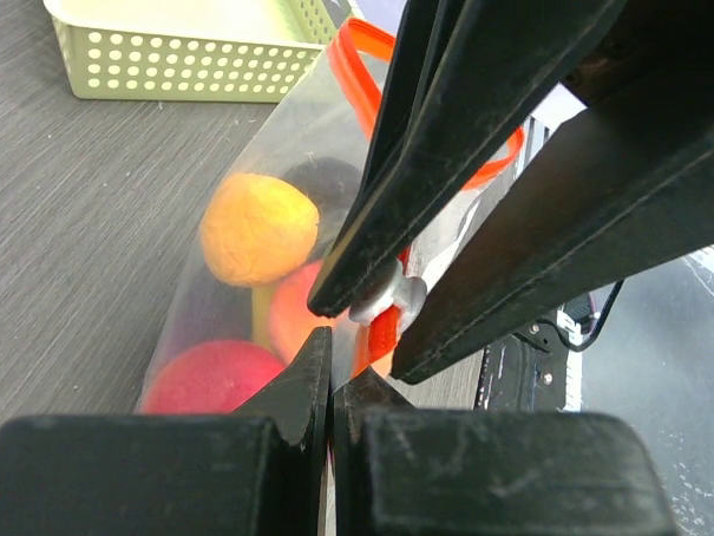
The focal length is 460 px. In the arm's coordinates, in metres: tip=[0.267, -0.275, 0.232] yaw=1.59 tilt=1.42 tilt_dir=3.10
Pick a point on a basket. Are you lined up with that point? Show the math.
Basket: at (128, 50)
Spot straight below the gripper: (209, 450)
Gap right in the picture ≈ -0.118 m
Gap up in the picture ≈ 0.280 m
Picture right, in the arm's axes = (cos(yaw), sin(yaw)) = (cos(1.59), sin(1.59)) = (-0.019, 1.000)
Picture up, in the arm's axes = (-sin(yaw), cos(yaw)) = (-1.000, -0.019)
Move = gap right * picture right + gap up * picture up = -0.118 * (-0.019, 1.000) + 0.280 * (-1.000, -0.019) = (-0.278, -0.123) m
New position = tip + move = (0.267, -0.275) + (-0.278, -0.123) = (-0.011, -0.398) m
Distance to move = sqrt((-0.278)^2 + (-0.123)^2) = 0.304 m
Lined up (within 0.02 m)? 0.304 >= 0.02, so no
